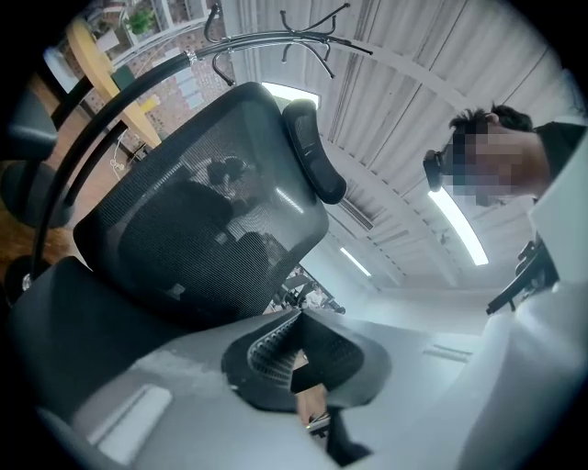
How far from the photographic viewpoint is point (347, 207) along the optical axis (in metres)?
2.622

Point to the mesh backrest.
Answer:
[203,212]

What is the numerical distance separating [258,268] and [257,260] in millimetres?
22

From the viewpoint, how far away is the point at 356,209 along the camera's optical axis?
2.583m

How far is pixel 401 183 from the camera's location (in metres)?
1.684

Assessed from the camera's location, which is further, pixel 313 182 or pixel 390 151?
pixel 390 151

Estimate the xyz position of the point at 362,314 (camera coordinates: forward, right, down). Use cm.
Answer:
(363.1, 194.0, 231.4)

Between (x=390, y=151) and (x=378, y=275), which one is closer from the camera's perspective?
(x=390, y=151)

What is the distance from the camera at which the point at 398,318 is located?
2.521 metres

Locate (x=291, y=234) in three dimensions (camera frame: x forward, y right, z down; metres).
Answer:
(0.392, -0.017, -0.008)

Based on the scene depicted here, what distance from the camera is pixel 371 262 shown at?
11.125 ft

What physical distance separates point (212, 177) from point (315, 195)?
31.5 centimetres

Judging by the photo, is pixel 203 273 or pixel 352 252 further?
pixel 352 252

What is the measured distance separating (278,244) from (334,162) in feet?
7.454

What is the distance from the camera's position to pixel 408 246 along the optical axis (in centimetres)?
233.8

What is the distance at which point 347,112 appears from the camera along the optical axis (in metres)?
1.488

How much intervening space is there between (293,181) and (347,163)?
2167 mm

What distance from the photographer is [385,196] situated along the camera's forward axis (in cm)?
191.6
